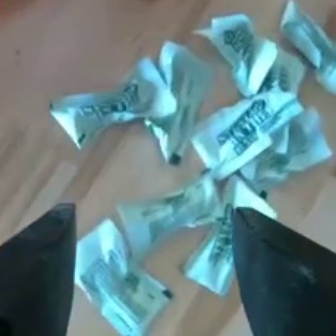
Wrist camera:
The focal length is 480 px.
camera to the point at (x=228, y=145) distance pls
Use inches.
Answer: 10.4 inches.
Camera-to-point at (x=30, y=267) range? Use inches.
Answer: 2.9 inches.
Estimate how far from the lens the point at (x=100, y=69) is. Use inches.
Answer: 9.4 inches.
Is the distance from the camera to the point at (x=172, y=19) greater than the distance to the point at (x=9, y=135)? Write 1 for yes and 0 for no.
Answer: 1
Camera distance of the point at (x=130, y=319)? Use inches.
Answer: 9.5 inches.
